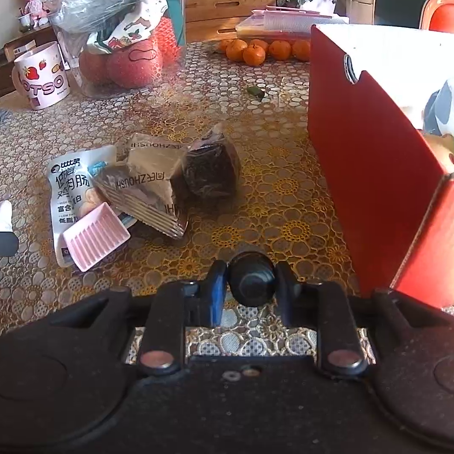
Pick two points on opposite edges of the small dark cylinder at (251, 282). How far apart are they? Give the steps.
Physical span ≈ 2.2 cm
Endpoints: (248, 252), (255, 307)
Span in pixels = sqrt((255 - 248)^2 + (307 - 252)^2) = 55 px
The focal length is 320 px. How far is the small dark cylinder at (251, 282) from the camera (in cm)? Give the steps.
Depth = focal length * physical span / span in pixels = 320 * 2.2 / 55 = 12.8 cm
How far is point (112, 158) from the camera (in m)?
0.256
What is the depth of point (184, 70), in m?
0.470
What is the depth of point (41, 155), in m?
0.325
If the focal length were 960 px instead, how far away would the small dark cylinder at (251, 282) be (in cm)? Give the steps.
Depth = focal length * physical span / span in pixels = 960 * 2.2 / 55 = 38.4 cm
